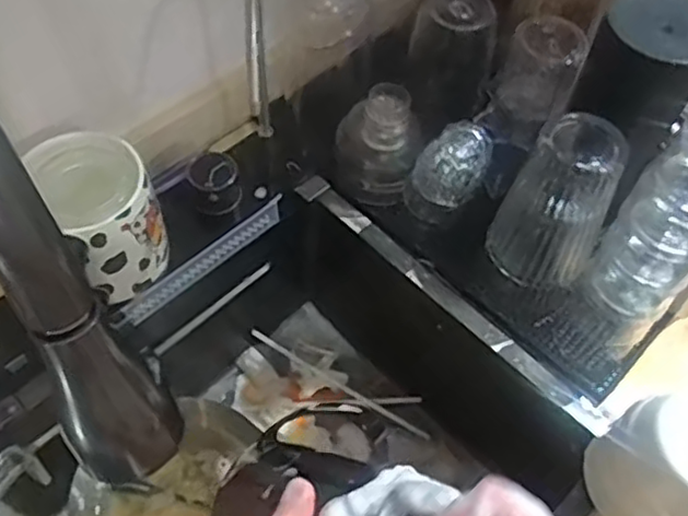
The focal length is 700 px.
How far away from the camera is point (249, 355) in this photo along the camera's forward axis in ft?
2.51

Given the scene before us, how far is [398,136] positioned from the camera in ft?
2.07

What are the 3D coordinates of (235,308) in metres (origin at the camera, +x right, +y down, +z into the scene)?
(-0.117, 0.055, 0.752)

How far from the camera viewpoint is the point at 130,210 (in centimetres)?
50.0

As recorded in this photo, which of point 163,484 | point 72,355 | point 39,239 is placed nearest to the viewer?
point 39,239

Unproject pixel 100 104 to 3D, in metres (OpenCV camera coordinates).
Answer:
(-0.200, -0.126, 0.573)

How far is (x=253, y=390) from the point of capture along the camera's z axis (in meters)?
0.75

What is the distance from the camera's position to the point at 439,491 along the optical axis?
1.176 feet

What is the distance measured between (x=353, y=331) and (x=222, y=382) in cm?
15.2

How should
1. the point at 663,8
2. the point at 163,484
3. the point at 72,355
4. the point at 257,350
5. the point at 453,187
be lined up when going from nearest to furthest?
1. the point at 72,355
2. the point at 663,8
3. the point at 453,187
4. the point at 163,484
5. the point at 257,350

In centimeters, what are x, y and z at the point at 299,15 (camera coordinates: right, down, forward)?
(-3.7, -20.2, 58.1)

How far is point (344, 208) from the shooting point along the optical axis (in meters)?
0.68

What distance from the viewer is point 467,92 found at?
0.68m

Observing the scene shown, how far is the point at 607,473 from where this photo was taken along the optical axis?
20.32 inches

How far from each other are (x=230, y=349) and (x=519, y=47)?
0.43 m

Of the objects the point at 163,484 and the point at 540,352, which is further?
the point at 163,484

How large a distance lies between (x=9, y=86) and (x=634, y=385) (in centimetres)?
54.7

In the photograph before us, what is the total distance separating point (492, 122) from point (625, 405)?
0.27 m

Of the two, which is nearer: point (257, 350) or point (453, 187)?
point (453, 187)

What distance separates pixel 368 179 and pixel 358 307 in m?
0.15

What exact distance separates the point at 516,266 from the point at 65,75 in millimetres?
386

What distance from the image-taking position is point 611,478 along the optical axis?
51.0 centimetres

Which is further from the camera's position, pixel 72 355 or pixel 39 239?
pixel 72 355
